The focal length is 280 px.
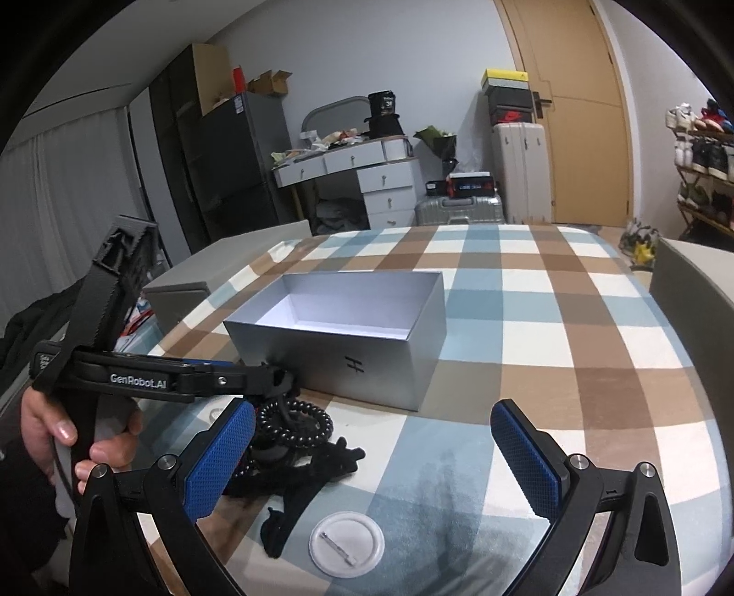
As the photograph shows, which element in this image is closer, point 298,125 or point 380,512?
point 380,512

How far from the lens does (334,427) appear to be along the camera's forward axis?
7.68 inches

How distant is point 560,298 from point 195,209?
2.862m

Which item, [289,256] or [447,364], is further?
[289,256]

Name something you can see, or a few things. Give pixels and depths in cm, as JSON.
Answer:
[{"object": "white pin badge", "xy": [347, 543], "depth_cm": 11.9}, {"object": "box", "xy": [368, 361], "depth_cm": 18.4}]

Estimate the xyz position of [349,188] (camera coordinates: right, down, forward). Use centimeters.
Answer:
(-20.6, -103.3, 207.6)

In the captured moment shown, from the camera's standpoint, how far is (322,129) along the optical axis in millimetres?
1809

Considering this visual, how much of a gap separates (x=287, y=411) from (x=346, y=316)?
0.493 feet

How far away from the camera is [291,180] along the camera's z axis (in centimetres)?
174.4

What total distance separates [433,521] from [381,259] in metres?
0.403

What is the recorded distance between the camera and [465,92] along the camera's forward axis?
144.0cm

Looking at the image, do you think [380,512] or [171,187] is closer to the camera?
[380,512]

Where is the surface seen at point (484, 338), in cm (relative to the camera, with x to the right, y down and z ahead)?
(10.0, 1.8, 24.6)

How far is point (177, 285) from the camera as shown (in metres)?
0.508

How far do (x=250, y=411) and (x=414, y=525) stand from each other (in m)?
0.106

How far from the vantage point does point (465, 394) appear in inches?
7.75

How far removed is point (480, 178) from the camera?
122.4cm

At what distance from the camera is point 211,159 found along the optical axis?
175.9cm
